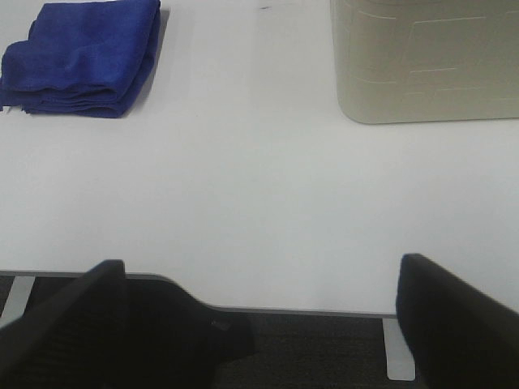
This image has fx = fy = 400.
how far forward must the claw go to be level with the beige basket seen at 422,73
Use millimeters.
About 213 millimetres, forward only.
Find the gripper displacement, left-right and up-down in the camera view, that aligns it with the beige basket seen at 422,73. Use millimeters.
127 millimetres to the right and 38 millimetres up.
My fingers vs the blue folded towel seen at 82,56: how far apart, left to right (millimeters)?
My estimate is 177 millimetres to the left.
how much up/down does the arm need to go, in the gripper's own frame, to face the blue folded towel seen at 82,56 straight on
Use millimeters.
Estimate: 41 millimetres up.
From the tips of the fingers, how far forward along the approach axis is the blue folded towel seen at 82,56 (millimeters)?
Roughly 346 millimetres.
